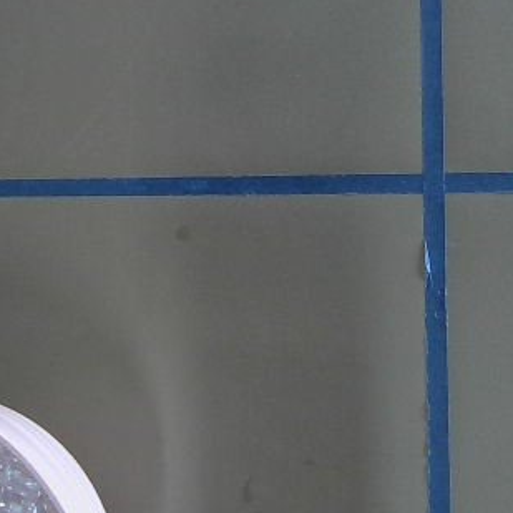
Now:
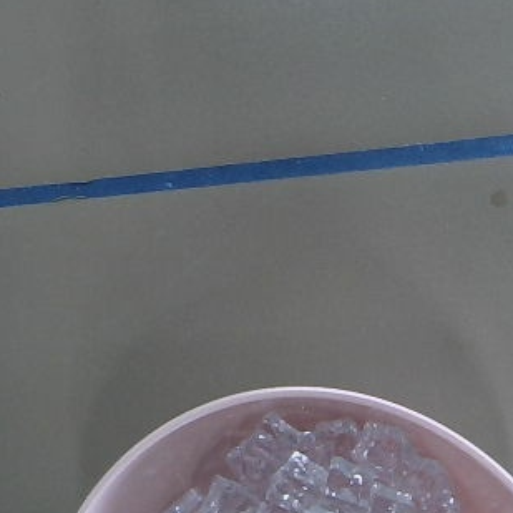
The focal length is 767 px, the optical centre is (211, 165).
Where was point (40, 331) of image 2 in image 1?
out of view
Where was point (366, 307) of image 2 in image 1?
[63, 318]
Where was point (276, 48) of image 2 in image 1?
[18, 79]
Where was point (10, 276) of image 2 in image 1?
out of view
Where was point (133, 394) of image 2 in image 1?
out of view
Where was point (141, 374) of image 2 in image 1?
out of view
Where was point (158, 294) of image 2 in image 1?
out of view
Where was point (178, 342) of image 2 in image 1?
out of view
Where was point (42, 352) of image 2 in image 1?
out of view
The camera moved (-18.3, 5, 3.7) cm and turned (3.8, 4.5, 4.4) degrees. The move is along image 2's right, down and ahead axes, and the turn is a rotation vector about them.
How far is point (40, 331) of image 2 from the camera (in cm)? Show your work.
Match in image 1: out of view, so can't triangulate
Depth by eye ≈ 40.3 cm
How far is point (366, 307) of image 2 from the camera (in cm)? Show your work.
Match in image 1: (63, 318)
Lens distortion: small
Without the rotation = (63, 318) rotated by (-3.8, -4.5, -4.4) degrees = (11, 389)
Shift in x = 11 - 366 = -355 px
Pixels from centre = 11 - 211 = -200 px
Depth = (focal length * move right - pixels from centre * move ahead) / shift = (767 * (-18.3) - (-200) * 3.7) / (-355) = (-14036.1 - (-740)) / (-355) = -13296.1 / (-355) = 37.5 cm
